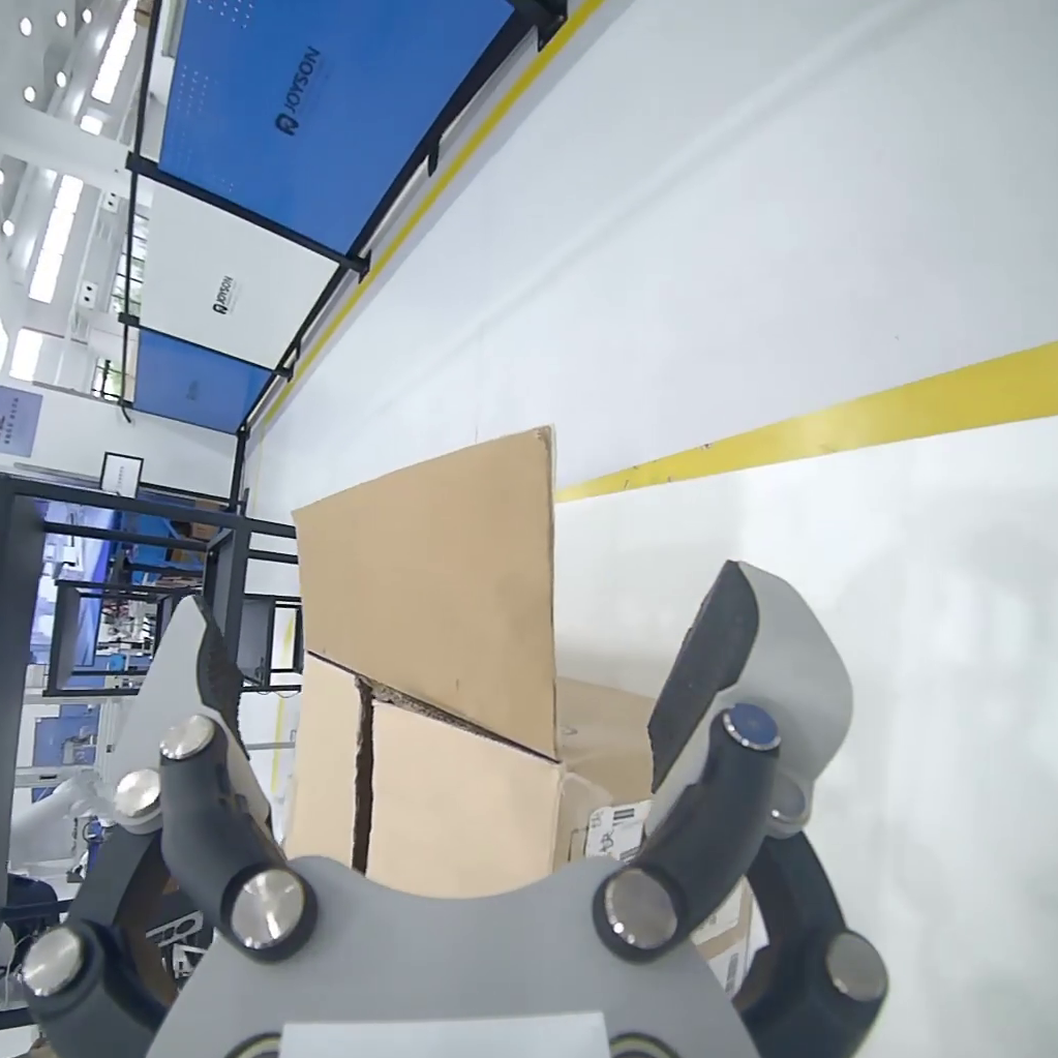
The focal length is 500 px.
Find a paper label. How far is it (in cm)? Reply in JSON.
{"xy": [518, 1052], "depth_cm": 4.8}
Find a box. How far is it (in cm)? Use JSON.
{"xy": [449, 767], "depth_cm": 23.3}
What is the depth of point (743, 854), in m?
0.063
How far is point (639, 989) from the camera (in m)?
0.052
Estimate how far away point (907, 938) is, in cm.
20.4
